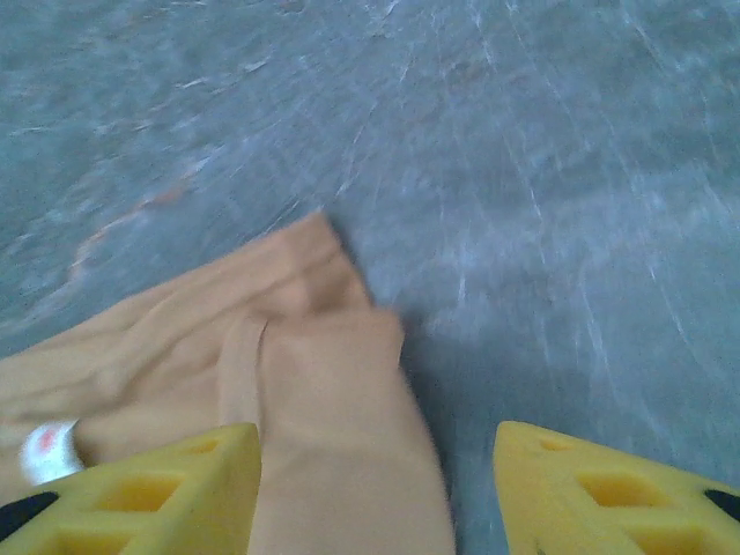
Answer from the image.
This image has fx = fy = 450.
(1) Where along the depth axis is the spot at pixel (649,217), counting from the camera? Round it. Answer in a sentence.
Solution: The estimated depth of the spot at pixel (649,217) from the camera is 14cm.
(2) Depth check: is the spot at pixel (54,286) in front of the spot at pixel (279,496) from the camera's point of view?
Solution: No.
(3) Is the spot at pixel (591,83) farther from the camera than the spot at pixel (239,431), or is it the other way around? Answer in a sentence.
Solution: Of the pair the spot at pixel (591,83) and the spot at pixel (239,431), the one farther out is the spot at pixel (591,83).
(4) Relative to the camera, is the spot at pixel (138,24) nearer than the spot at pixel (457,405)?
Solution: No.
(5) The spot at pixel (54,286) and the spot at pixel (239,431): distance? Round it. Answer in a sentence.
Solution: The 3D distance between the spot at pixel (54,286) and the spot at pixel (239,431) comes to 19cm.
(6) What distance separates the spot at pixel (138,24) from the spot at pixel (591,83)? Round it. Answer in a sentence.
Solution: Measured point to point, the spot at pixel (138,24) and the spot at pixel (591,83) are 20cm apart.
